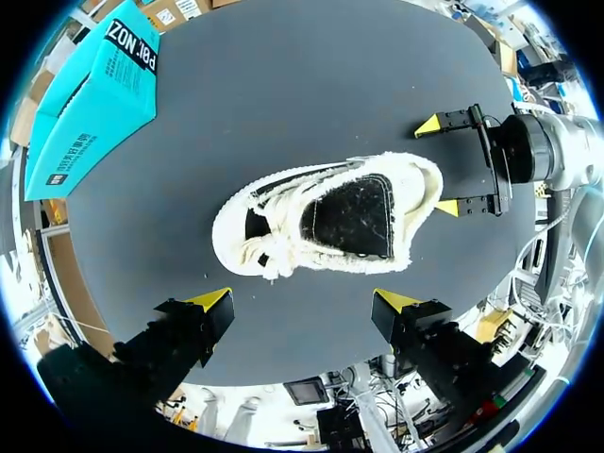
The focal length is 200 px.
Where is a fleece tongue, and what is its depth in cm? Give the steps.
Location: (349, 221)
Endpoints: (345, 251), (349, 183)
Size in the image = √((349 − 345)² + (251 − 183)²) = 68 px
True size ≈ 5.0 cm
Depth = focal length × true size ÷ size in the image = 200 × 5.0 ÷ 68 = 14.7 cm
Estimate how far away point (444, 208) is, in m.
0.193
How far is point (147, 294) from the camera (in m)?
0.235
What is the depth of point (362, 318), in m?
0.255
